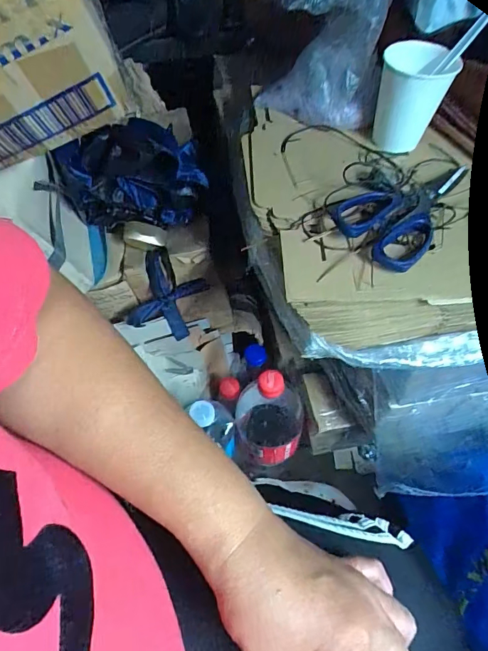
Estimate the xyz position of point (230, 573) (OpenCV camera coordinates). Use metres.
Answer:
(-0.007, 0.131, 0.228)

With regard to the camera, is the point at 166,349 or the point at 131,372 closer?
the point at 131,372

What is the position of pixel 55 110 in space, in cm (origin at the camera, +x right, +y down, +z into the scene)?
(-16.9, -19.4, 38.7)

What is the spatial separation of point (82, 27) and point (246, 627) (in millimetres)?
427

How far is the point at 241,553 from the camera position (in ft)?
0.754

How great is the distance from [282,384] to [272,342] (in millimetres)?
142

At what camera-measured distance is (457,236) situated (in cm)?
40.0

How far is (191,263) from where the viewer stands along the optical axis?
52.4 centimetres

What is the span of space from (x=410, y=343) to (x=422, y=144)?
0.791 ft

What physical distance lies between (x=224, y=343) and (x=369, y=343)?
30.3 centimetres

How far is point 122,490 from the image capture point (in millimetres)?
254

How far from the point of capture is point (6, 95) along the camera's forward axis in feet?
1.167

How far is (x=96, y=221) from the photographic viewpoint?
55.6cm

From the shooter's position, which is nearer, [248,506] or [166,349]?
[248,506]

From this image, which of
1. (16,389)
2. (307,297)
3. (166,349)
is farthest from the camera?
(166,349)

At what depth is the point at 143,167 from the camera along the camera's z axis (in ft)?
1.606

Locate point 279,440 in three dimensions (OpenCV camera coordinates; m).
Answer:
(0.046, 0.151, 0.567)

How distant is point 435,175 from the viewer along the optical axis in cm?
44.8

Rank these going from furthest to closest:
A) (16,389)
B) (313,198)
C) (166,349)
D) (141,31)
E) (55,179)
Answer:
(141,31) > (166,349) > (55,179) > (313,198) > (16,389)

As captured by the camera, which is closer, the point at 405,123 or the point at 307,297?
the point at 307,297

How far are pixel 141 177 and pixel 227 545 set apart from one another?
41.1 cm

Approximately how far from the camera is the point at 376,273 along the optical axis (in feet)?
1.229

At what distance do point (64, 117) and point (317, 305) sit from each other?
29.0 cm
